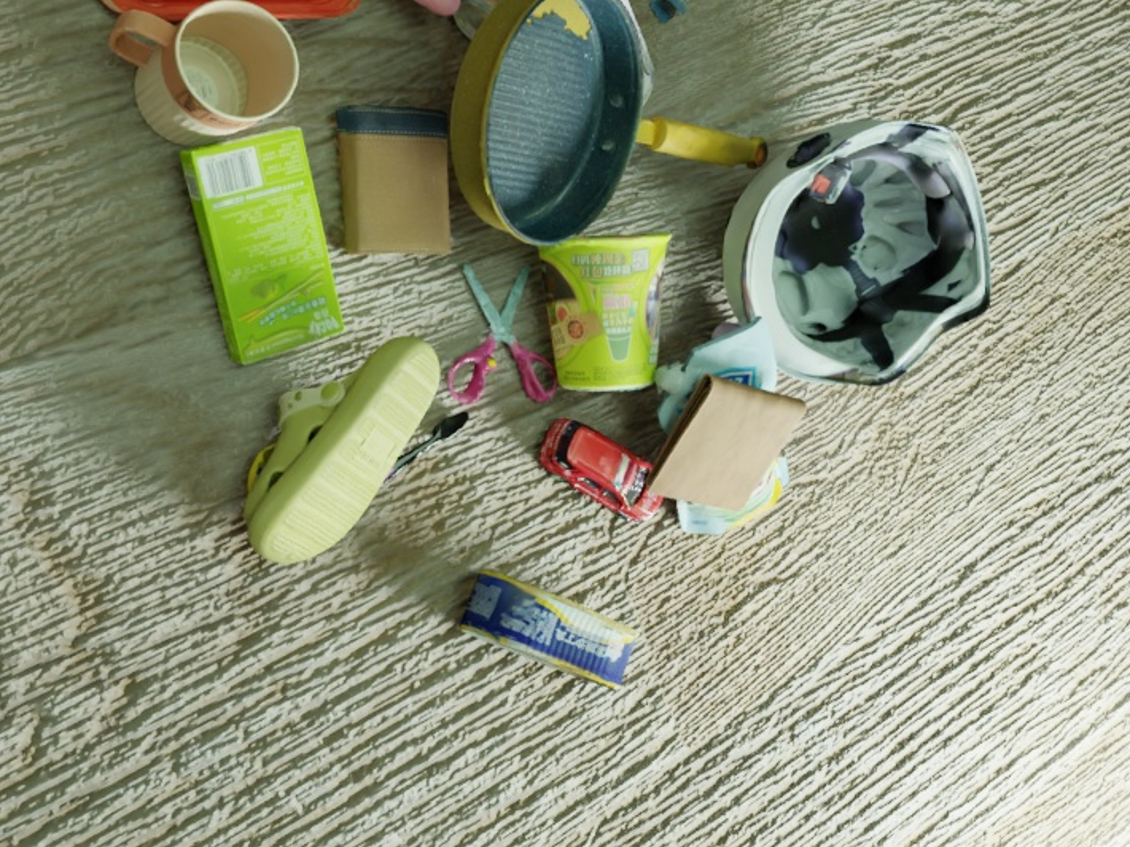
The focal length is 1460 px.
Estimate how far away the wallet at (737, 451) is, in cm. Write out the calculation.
Edges: (755, 387), (691, 503)
Actual size ≈ 10.8 cm
Size in pixels = √((755 − 691)² + (503 − 387)²) = 132 px
Depth = focal length × actual size ÷ size in pixels = 1460 × 10.8 ÷ 132 = 119.5 cm
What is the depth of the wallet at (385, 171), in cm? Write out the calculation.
Edges: (394, 106), (395, 254)
Actual size ≈ 11.4 cm
Size in pixels = √((395 − 394)² + (254 − 106)²) = 148 px
Depth = focal length × actual size ÷ size in pixels = 1460 × 11.4 ÷ 148 = 112.5 cm
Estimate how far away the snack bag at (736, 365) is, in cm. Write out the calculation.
Edges: (718, 325), (741, 527)
Actual size ≈ 17.0 cm
Size in pixels = √((741 − 718)² + (527 − 325)²) = 203 px
Depth = focal length × actual size ÷ size in pixels = 1460 × 17.0 ÷ 203 = 122.3 cm
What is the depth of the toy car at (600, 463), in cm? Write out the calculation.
Edges: (544, 434), (661, 505)
Actual size ≈ 11.3 cm
Size in pixels = √((661 − 544)² + (505 − 434)²) = 137 px
Depth = focal length × actual size ÷ size in pixels = 1460 × 11.3 ÷ 137 = 120.4 cm
